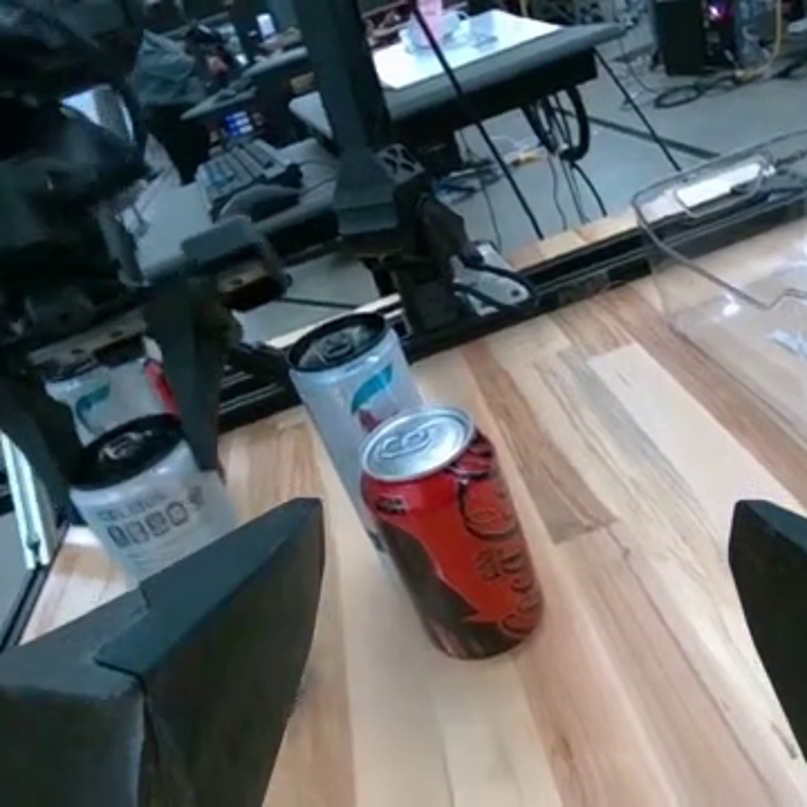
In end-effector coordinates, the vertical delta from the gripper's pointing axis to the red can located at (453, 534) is 0.110 m down.
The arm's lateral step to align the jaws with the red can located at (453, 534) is 0.015 m to the left.
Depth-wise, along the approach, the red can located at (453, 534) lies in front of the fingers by 0.187 m.
